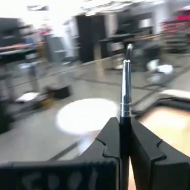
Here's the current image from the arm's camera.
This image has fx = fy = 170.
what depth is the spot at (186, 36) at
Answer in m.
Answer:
Approx. 4.534 meters
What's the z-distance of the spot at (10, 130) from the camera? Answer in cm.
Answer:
Approx. 236.3 centimeters
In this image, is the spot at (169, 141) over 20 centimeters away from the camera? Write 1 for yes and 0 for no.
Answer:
1
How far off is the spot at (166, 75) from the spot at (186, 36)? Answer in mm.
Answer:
Approx. 2376 millimeters
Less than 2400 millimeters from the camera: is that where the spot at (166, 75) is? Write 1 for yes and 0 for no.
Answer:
0
